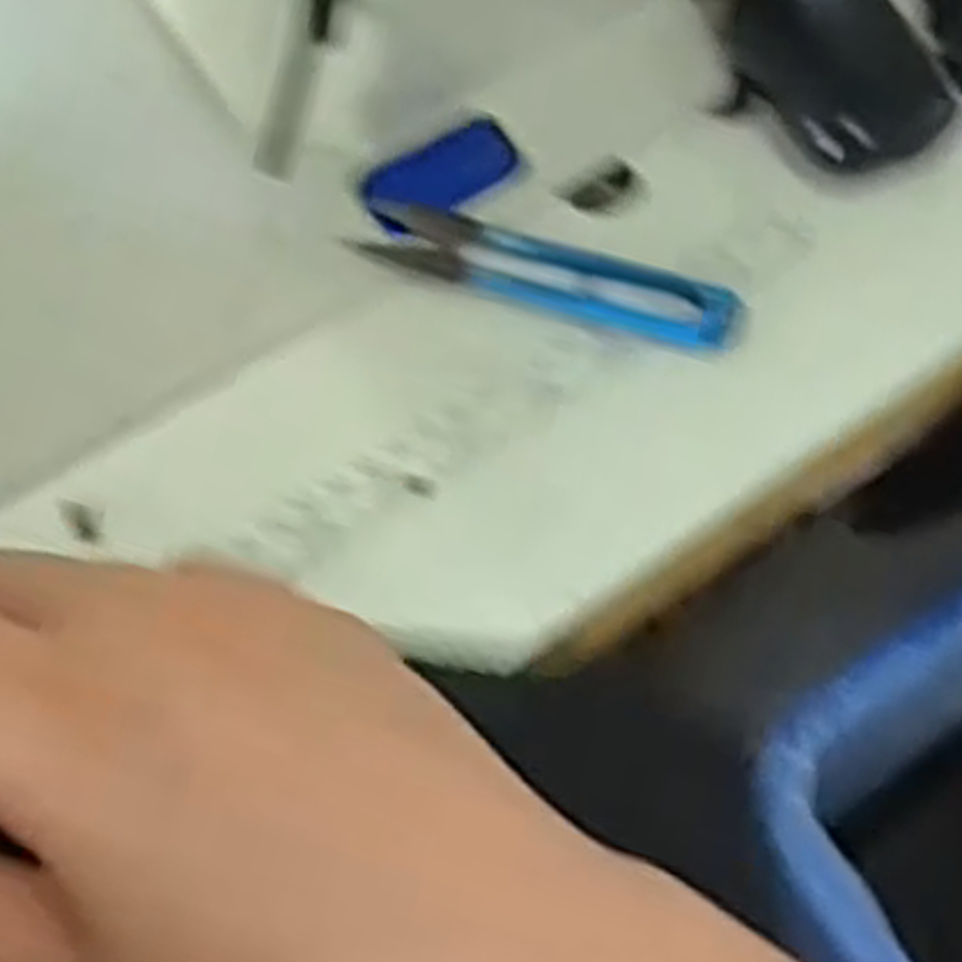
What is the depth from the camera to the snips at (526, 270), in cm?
45.5
